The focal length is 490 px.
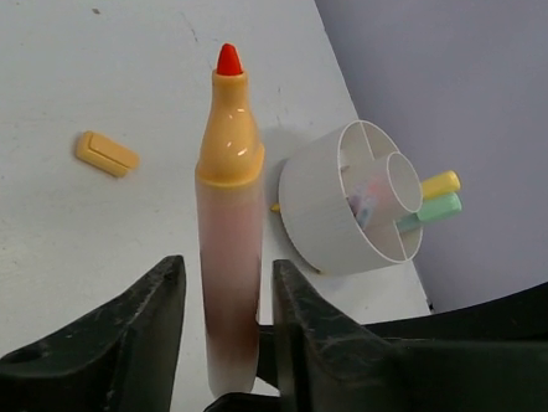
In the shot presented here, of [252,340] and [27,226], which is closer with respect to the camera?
[252,340]

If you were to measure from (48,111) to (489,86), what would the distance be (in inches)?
21.66

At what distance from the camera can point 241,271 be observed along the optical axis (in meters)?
0.126

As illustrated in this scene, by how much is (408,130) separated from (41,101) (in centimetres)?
53.2

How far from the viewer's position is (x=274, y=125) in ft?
1.817

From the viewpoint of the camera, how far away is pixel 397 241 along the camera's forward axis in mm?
496

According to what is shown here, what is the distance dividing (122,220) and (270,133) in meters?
0.226

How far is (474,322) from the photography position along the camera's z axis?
0.163 metres

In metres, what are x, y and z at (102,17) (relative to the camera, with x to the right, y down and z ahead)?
(-0.149, -0.163, 0.415)

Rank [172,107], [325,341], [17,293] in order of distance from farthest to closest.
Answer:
[172,107]
[17,293]
[325,341]

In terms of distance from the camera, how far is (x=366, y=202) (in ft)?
1.389

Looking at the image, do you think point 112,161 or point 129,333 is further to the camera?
point 112,161

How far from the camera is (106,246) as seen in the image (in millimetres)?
355

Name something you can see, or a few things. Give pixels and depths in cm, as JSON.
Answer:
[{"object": "yellow pen", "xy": [438, 181], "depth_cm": 52.4}, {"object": "small orange block", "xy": [104, 154], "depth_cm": 35.8}, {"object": "green pen", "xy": [434, 209], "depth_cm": 51.2}]

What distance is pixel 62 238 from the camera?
332mm

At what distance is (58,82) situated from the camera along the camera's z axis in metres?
0.365

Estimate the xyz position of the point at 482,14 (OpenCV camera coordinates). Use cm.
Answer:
(27.0, -24.8, 64.6)
